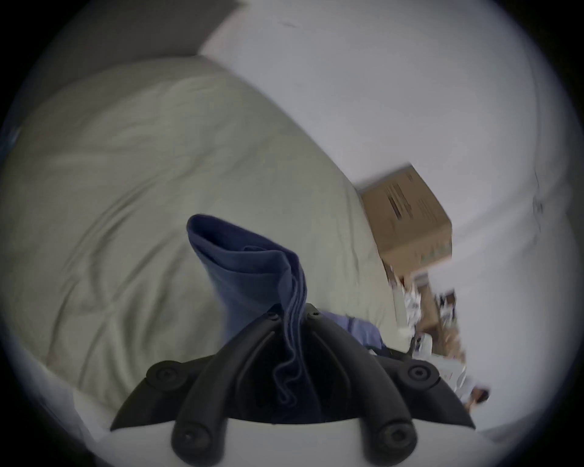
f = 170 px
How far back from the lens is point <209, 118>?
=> 343 mm or so.
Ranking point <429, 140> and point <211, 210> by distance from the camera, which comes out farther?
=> I'd go with point <429, 140>.
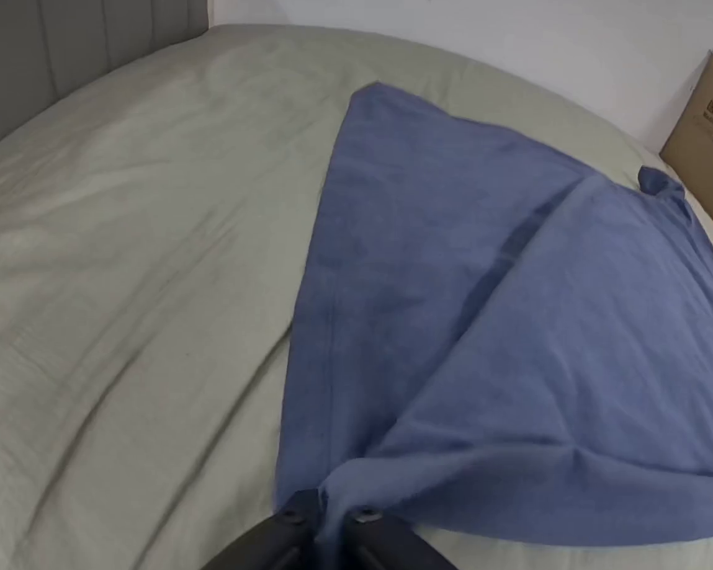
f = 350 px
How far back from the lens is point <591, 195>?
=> 320 mm or so.
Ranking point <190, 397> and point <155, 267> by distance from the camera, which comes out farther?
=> I'd go with point <155, 267>.
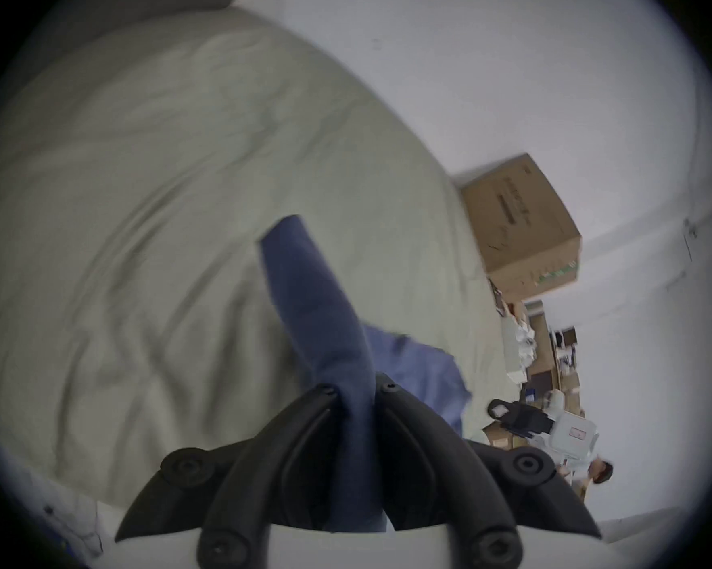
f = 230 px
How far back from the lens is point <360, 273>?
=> 308 mm or so.
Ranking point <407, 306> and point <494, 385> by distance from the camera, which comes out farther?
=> I'd go with point <494, 385>.
